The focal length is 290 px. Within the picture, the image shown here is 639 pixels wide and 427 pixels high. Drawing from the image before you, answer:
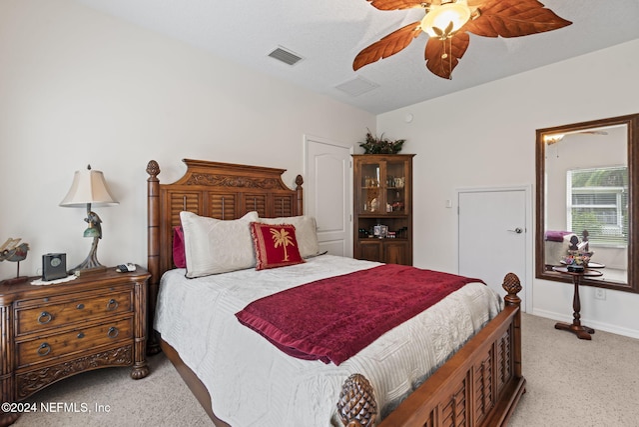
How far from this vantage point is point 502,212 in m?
3.68

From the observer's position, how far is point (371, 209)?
4.56 metres

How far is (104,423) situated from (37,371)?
550 mm

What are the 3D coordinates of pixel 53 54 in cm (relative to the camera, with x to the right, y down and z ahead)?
(-206, -123, 222)

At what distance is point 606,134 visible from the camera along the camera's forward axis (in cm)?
304

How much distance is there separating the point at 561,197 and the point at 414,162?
6.20 feet

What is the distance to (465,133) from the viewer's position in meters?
4.00

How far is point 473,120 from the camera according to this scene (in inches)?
154

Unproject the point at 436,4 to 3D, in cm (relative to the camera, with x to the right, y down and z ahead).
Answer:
(63, -112, 154)

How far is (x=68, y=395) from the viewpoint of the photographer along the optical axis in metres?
1.97

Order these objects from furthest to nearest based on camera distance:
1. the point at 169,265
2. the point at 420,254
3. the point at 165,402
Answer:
the point at 420,254, the point at 169,265, the point at 165,402

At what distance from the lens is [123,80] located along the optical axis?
2510 millimetres

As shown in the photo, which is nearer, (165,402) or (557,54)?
(165,402)

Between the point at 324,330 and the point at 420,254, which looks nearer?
the point at 324,330

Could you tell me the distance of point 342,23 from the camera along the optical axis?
8.22 ft

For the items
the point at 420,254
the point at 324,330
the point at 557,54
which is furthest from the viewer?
the point at 420,254

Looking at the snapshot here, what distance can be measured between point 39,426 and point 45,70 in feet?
7.98

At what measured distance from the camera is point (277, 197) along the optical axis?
347 centimetres

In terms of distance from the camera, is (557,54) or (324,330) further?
(557,54)

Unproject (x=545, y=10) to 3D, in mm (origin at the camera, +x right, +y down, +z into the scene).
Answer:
(1136, -1018, 1439)

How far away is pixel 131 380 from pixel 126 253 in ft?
3.35

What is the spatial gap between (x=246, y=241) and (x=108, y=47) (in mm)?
2022

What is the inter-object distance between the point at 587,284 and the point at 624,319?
1.34ft
